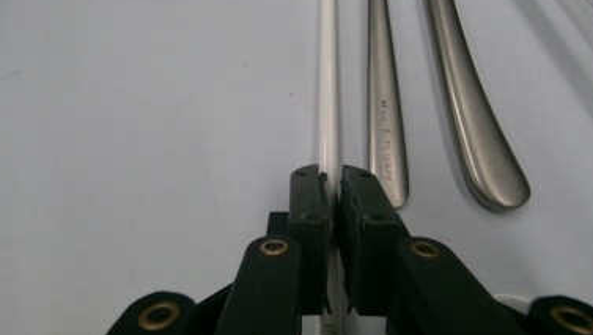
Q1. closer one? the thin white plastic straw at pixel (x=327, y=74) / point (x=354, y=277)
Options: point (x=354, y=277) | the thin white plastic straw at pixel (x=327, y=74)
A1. point (x=354, y=277)

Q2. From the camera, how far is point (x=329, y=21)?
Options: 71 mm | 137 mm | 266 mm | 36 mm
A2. 137 mm

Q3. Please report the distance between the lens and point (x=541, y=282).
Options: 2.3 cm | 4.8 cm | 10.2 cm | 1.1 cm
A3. 10.2 cm

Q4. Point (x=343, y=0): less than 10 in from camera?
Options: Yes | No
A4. Yes

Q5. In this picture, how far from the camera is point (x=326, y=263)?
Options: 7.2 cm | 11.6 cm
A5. 7.2 cm

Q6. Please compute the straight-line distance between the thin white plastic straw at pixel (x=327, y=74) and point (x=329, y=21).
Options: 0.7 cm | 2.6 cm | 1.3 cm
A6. 2.6 cm

